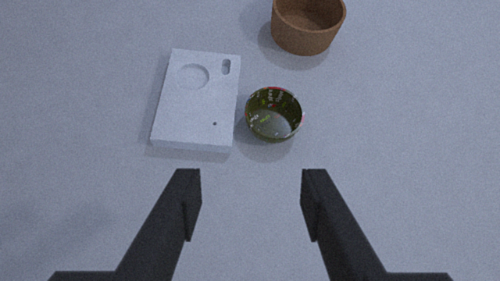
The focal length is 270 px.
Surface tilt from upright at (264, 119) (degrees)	90
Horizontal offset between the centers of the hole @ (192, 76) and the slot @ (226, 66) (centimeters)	4.2
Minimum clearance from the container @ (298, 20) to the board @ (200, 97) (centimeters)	6.2
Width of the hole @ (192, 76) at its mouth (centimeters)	4.0
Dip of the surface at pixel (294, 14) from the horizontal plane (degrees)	2
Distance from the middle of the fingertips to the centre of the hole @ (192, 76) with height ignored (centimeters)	17.8
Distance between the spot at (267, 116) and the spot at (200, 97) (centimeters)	8.1
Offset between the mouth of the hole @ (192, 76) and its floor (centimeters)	0.5
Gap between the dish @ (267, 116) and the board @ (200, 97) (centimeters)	1.1
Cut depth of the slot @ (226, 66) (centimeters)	0.9
